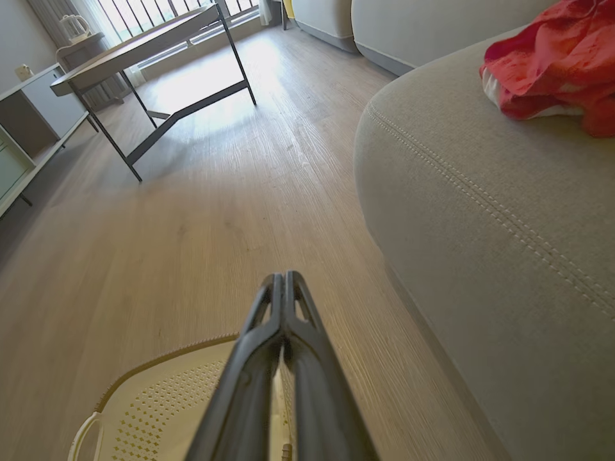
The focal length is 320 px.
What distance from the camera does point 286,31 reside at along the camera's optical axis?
8.414 feet

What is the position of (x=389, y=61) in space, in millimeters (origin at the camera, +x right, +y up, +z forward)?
(305, 635, 1200)

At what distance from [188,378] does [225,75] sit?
2.165 metres

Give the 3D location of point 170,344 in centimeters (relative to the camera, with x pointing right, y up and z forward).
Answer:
(-30.7, -25.5, 68.6)

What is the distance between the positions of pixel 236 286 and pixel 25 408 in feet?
1.896

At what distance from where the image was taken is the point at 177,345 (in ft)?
2.230

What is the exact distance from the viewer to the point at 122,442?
443 mm

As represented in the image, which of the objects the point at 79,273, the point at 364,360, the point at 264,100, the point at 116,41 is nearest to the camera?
the point at 364,360

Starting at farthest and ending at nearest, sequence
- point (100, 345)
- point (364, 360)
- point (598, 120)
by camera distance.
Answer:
point (100, 345) > point (364, 360) > point (598, 120)

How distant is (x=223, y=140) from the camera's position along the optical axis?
4.569 ft

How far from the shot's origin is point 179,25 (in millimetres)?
1112

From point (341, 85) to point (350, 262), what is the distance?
1011 mm

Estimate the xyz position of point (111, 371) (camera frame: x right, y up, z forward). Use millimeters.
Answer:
(-448, -323, 684)

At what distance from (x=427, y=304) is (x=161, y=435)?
457 mm

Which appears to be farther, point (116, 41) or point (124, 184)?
point (116, 41)

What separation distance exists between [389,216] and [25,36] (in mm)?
3362

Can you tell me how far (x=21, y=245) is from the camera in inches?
51.32

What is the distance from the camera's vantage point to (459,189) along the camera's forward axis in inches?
11.07

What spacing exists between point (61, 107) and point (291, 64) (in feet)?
4.820

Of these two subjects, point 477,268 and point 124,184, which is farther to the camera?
point 124,184

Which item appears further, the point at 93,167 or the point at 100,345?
the point at 93,167

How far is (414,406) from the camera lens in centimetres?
47.6

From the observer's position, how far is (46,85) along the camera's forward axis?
5.719 ft
